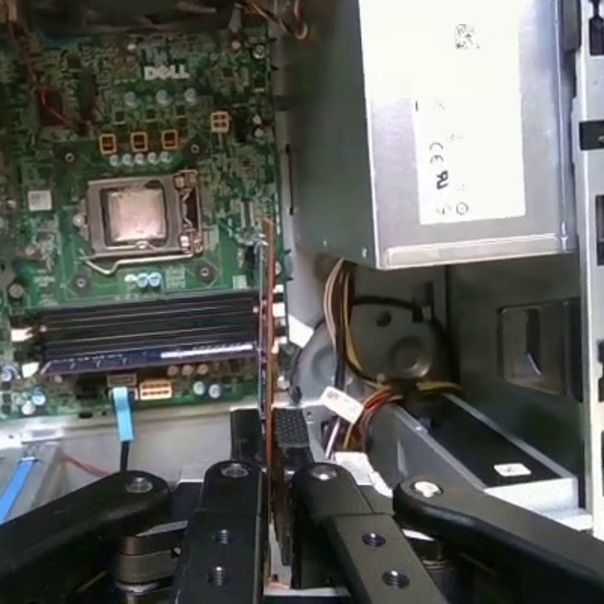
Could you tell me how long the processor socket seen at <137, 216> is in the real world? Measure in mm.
67 millimeters

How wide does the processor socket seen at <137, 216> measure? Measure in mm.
47 millimeters

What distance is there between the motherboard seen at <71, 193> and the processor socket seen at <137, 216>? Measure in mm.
42 millimeters

